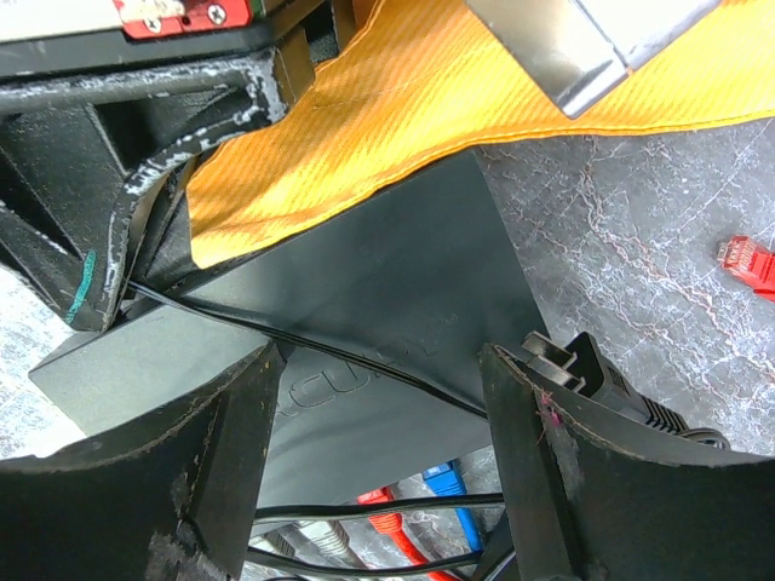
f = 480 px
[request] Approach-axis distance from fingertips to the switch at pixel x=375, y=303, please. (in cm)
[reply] ~1.2cm
